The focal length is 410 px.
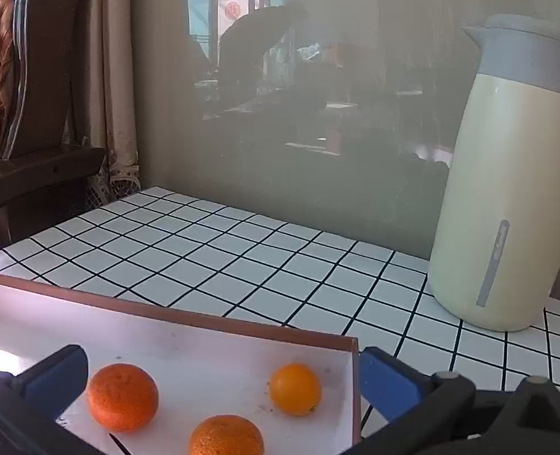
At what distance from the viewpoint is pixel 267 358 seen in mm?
265

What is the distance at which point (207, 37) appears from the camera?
55.4 centimetres

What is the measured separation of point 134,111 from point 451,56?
1.650 feet

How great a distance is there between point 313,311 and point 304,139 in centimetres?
25.5

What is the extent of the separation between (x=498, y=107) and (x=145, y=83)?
1.760 feet

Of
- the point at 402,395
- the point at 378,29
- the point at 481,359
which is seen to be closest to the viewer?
the point at 402,395

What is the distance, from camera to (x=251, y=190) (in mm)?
599

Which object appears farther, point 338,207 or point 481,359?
point 338,207

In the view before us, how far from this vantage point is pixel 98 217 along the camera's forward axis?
1.702ft

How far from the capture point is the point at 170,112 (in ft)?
2.063

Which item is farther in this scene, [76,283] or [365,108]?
[365,108]

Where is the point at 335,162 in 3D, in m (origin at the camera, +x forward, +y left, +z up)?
(0.528, -0.072, 0.083)

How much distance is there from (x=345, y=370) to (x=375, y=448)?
201 millimetres

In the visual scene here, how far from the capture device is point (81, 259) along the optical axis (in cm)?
41.2

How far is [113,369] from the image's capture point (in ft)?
0.726

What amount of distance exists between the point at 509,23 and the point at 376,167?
25.6 cm

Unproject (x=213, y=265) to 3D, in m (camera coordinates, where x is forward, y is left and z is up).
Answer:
(0.429, 0.069, -0.039)

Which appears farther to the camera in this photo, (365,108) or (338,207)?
(338,207)

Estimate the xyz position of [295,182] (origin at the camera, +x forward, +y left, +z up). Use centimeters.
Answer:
(56.2, -2.1, 6.1)

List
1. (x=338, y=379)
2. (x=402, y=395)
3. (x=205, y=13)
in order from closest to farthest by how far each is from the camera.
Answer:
(x=402, y=395) < (x=338, y=379) < (x=205, y=13)

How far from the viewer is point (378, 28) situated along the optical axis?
44.7cm

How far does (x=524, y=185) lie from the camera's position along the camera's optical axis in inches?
11.80

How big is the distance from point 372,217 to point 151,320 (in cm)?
33.4
